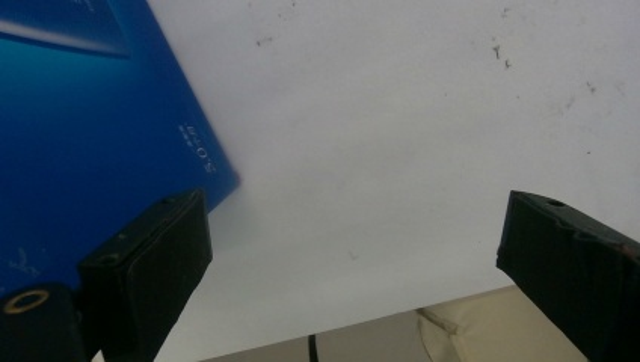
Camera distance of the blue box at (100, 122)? 14 cm
